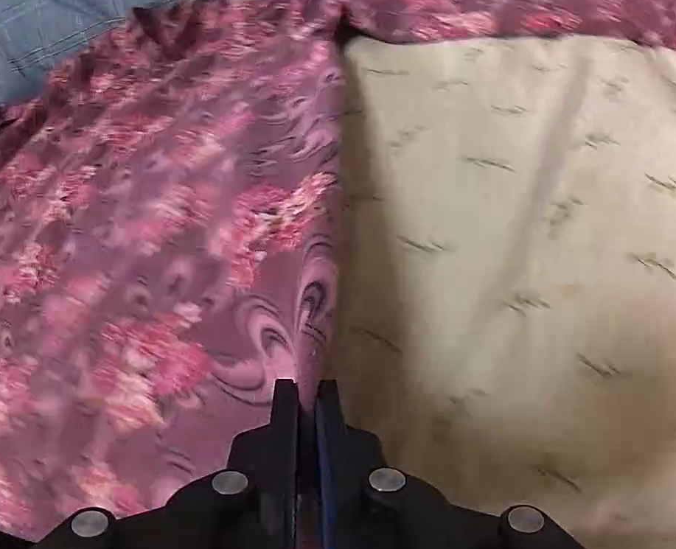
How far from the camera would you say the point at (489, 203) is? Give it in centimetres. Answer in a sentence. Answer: Along the camera's viewing axis, the point at (489, 203) is 20.3 cm out.
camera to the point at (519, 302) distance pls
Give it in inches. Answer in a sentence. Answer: In this image, the depth of the point at (519, 302) is roughly 6.9 in.
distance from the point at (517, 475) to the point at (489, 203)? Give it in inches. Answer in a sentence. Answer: The distance of the point at (517, 475) from the point at (489, 203) is about 4.8 in.
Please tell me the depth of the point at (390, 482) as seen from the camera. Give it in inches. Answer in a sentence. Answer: The point at (390, 482) lies at roughly 3.2 in from the camera.
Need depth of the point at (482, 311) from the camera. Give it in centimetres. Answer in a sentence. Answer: The point at (482, 311) is at a depth of 17.8 cm.
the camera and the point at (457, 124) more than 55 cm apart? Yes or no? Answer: No
